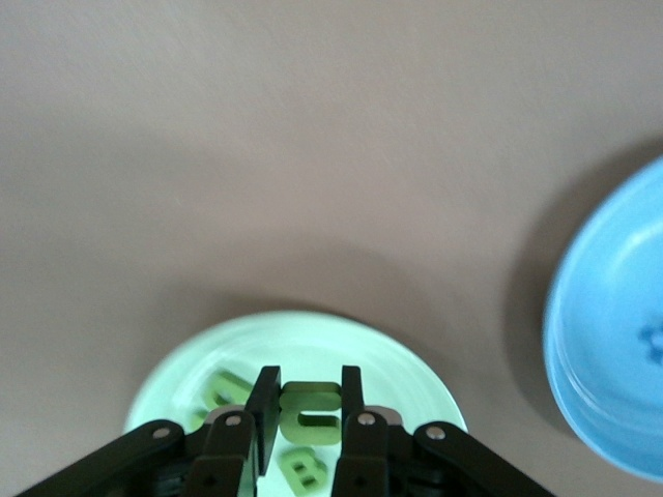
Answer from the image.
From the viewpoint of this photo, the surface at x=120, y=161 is 22 centimetres away.
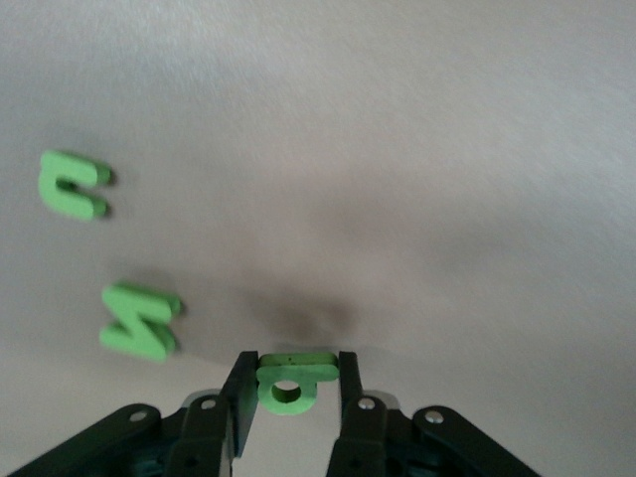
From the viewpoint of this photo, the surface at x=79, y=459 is 9 centimetres away.
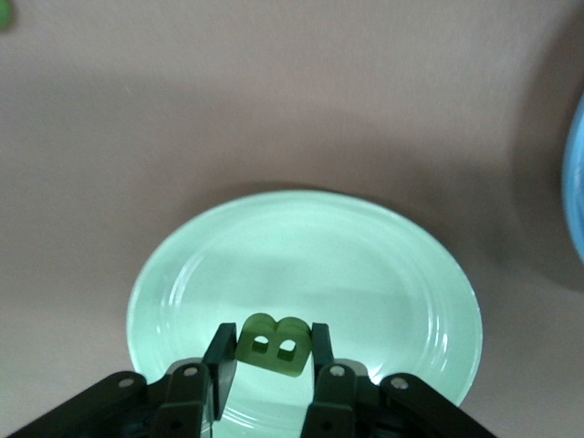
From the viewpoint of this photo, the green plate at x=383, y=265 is 20 centimetres away.
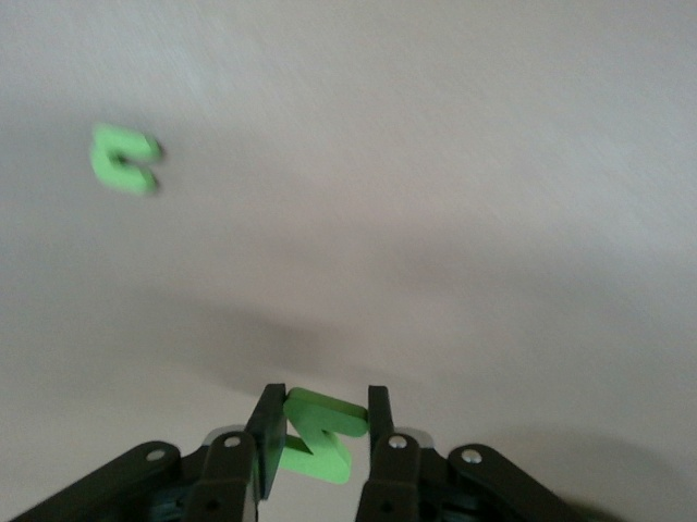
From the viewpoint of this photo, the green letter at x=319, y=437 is 15 centimetres away.
